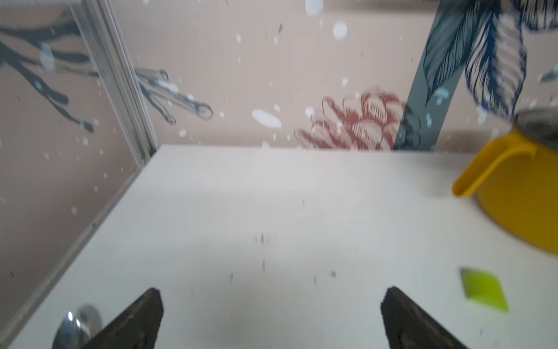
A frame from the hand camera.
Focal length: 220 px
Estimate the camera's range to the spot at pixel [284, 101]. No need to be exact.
roughly 46 cm
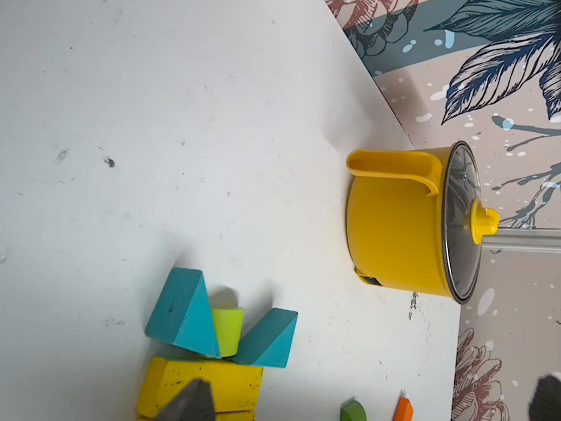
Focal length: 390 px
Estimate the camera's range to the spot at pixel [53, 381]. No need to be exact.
roughly 24 cm
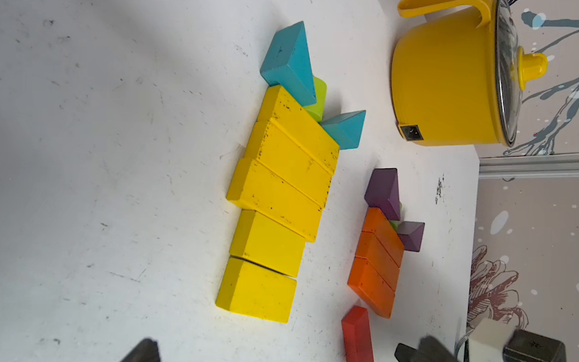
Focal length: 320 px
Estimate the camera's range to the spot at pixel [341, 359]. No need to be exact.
roughly 32 cm
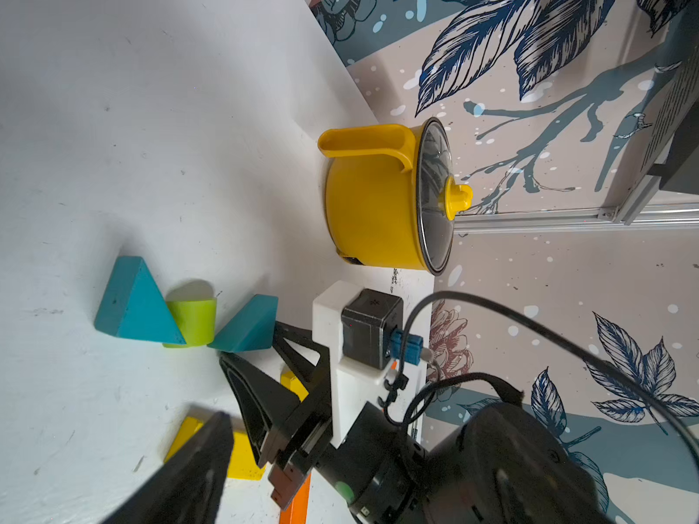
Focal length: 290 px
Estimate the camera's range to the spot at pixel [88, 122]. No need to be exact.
roughly 17 cm
